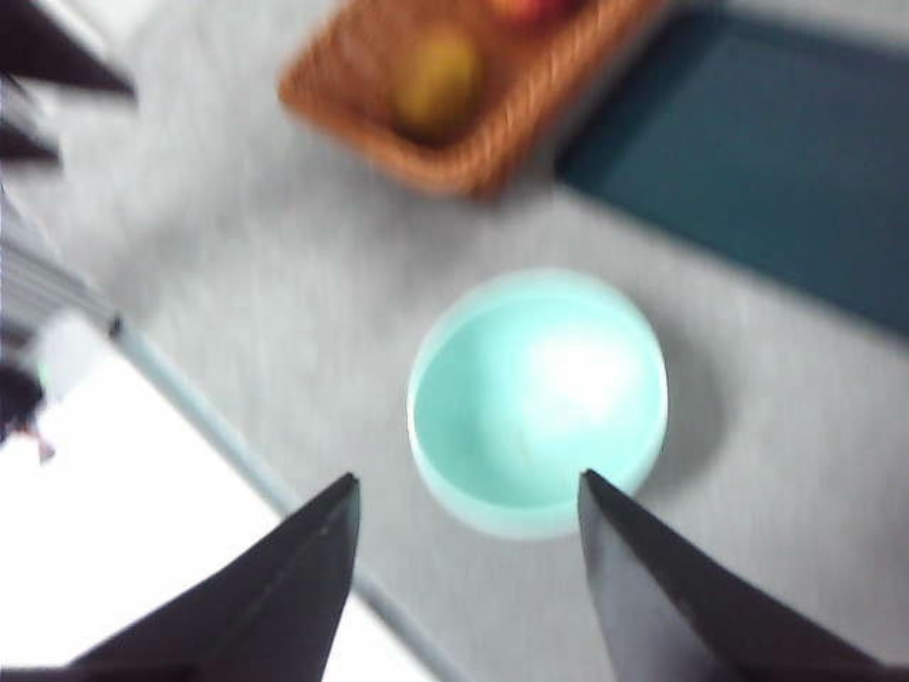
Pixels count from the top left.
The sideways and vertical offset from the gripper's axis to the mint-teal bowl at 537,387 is 4 centimeters to the right and 8 centimeters down.
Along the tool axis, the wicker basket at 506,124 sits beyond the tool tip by 27 centimeters.
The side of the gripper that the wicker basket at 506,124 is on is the right.
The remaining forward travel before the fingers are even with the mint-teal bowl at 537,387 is 21 centimeters.
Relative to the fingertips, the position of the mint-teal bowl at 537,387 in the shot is higher.
